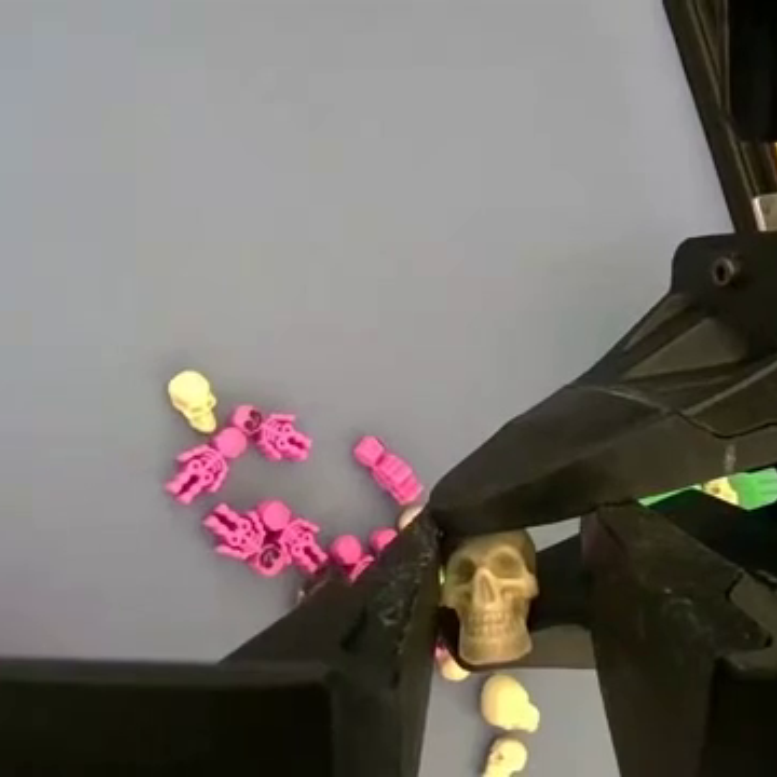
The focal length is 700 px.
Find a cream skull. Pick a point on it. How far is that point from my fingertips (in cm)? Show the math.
Where the fingertips would meet: at (483, 518), depth ≈ 11.0 cm
Cream skull: at (491, 568), depth ≈ 9.7 cm
Ahead = object depth - fingertip depth = 9.7 - 11.0 = -1.3 cm
Right of the fingertips ≈ 0.0 cm
Down from the fingertips ≈ 0.5 cm
Straight-line distance = sqrt(ahead^2 + right^2 + down^2) = sqrt((-1.3)^2 + 0.0^2 + 0.5^2) = 1.4 cm
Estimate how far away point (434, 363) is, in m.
0.35
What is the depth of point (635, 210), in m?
0.46
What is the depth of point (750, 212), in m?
0.52
